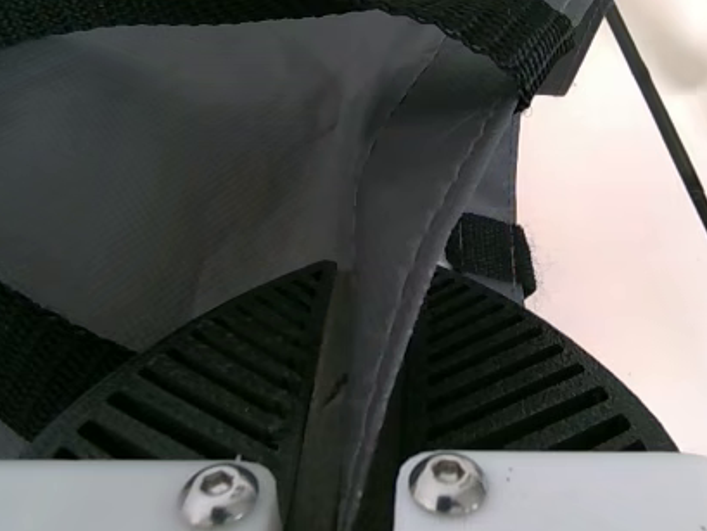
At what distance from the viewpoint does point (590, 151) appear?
1.556 ft

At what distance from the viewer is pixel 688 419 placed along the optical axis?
0.451m

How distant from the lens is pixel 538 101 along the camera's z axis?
0.468m

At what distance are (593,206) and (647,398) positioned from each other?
0.136 m

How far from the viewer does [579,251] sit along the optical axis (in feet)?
1.475

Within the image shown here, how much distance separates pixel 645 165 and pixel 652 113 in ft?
0.161

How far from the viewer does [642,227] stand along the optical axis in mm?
476

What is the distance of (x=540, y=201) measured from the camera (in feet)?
1.466

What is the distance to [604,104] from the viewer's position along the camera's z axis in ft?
1.610

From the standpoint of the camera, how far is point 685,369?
0.460 m

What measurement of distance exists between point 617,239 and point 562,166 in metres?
0.066

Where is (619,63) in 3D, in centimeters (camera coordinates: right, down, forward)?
(21.1, -16.0, 50.8)

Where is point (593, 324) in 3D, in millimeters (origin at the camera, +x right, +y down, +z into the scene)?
(161, 39, 440)

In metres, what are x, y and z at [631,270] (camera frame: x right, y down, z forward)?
(0.198, 0.004, 0.463)

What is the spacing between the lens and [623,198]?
0.475 meters
